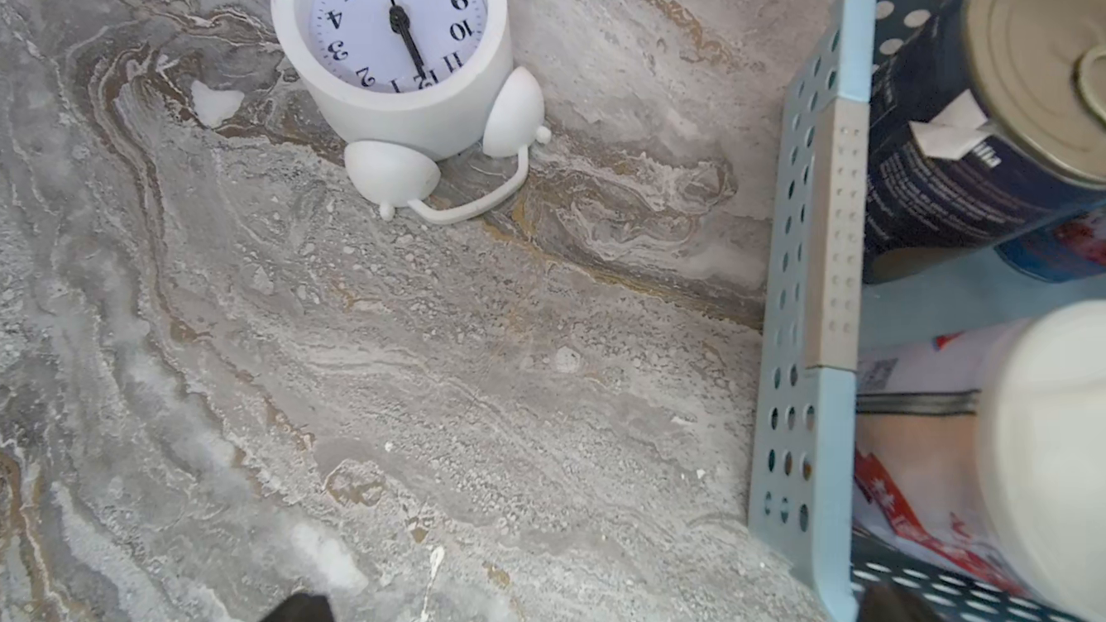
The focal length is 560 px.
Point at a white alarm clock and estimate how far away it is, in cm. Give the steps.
Position in the image: (391, 17)
Opposite edges: (319, 107), (507, 8)
Size in the image = √((507 - 319)² + (107 - 8)²) = 212 px
Real size ≈ 7.8 cm
Depth = focal length · real size / size in the image = 560 · 7.8 / 212 = 20.6 cm
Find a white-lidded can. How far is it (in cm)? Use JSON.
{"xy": [1065, 461], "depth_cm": 11.5}
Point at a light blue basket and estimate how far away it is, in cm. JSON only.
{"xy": [827, 317], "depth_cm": 15.7}
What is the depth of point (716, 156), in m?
0.255
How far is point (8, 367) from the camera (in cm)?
20.7
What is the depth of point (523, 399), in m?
0.225
